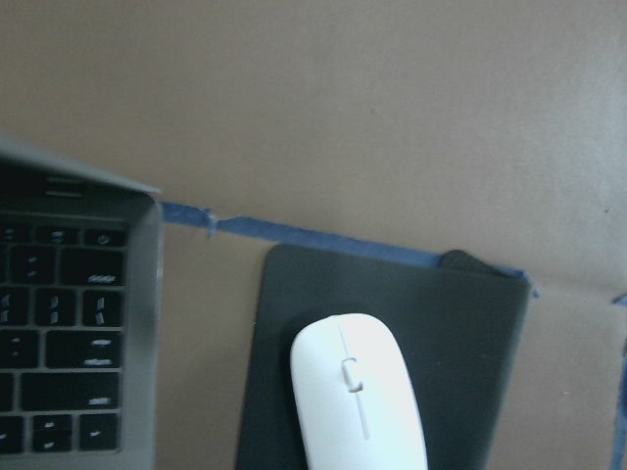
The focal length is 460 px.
Q1. Camera-to-mouse located at x=358, y=393 range (millimetres)? Roughly is fine. Answer in a sentence.
A1. Relative to the camera, the mouse located at x=358, y=393 sits at a depth of 218 millimetres.

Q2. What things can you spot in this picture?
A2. Laptop, mouse, mouse pad, blue tape

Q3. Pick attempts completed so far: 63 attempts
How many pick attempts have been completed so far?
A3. 63 attempts

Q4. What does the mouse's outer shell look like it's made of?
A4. Plastic

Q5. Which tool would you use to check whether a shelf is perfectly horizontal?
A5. A spirit level

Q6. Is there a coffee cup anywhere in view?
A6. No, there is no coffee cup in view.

